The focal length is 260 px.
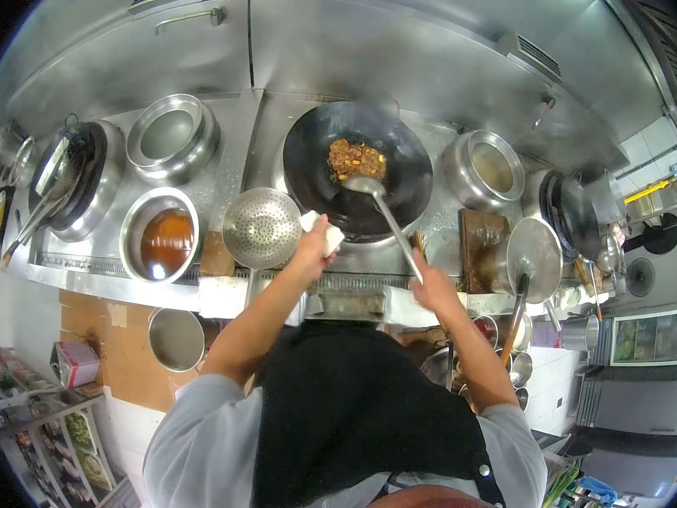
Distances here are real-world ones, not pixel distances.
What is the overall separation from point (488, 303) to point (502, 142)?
716mm

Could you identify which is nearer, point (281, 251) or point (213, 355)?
point (213, 355)

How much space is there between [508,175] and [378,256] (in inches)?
28.78

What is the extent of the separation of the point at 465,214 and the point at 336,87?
742mm

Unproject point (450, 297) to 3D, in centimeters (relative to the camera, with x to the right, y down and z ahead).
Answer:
(22.4, 8.8, 48.5)

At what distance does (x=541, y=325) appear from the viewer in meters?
1.670

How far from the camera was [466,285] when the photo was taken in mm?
909

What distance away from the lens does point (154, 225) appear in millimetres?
736

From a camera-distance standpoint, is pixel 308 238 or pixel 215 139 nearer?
pixel 308 238

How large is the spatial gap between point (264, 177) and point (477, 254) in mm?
861

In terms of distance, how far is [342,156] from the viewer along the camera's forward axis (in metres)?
0.778

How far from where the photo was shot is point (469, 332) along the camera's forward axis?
43.6 cm

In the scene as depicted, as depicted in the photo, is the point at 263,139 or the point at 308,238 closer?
the point at 308,238

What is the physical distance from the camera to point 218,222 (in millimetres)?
736

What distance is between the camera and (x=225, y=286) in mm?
707

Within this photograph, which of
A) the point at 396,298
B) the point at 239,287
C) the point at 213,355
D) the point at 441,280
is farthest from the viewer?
the point at 396,298

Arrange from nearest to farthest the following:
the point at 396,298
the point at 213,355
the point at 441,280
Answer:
1. the point at 213,355
2. the point at 441,280
3. the point at 396,298

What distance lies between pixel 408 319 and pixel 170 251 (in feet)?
2.976

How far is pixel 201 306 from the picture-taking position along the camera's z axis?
693mm

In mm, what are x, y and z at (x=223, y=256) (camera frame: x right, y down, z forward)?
(-342, 7, 726)

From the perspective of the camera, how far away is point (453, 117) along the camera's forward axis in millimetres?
1014

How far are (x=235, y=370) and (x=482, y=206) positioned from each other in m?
1.065

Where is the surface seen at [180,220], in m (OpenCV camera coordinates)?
(-0.577, -0.121, 0.821)
